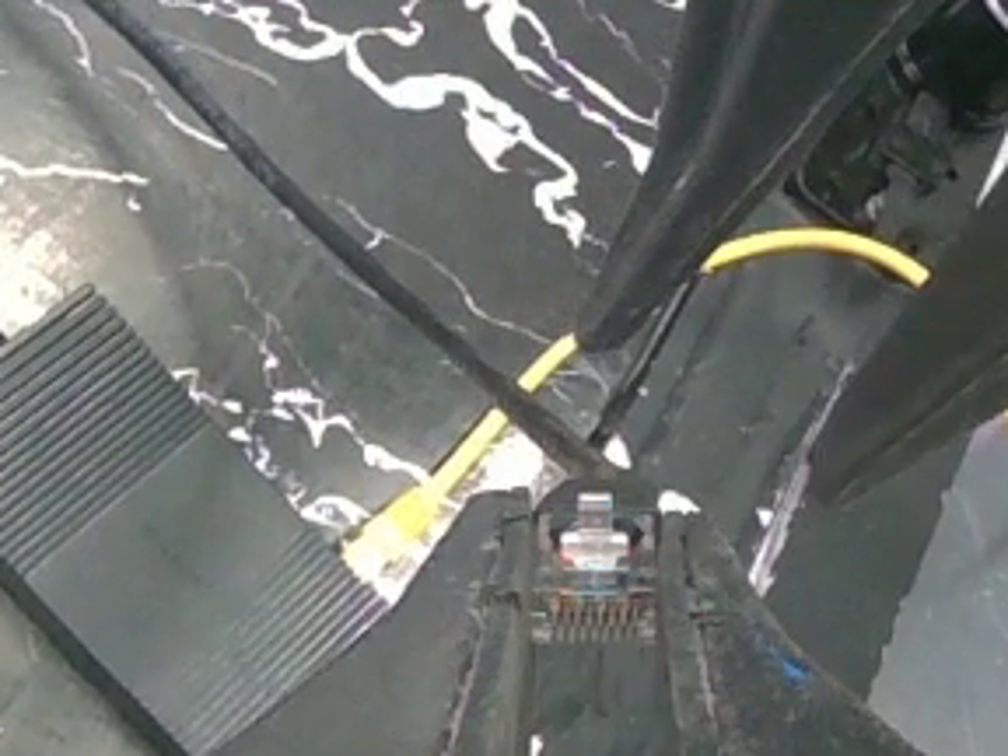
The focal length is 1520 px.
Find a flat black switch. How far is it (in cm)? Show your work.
Location: (124, 512)
Opposite edges: (33, 618), (224, 439)
Size in the image = sqrt((224 - 33)^2 + (618 - 439)^2) = 262 px
True size ≈ 6.6 cm
Distance = focal length * true size / size in the image = 1520 * 6.6 / 262 = 38.3 cm
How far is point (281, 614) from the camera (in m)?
0.403
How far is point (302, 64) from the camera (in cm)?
48.5
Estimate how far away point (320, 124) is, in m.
0.481
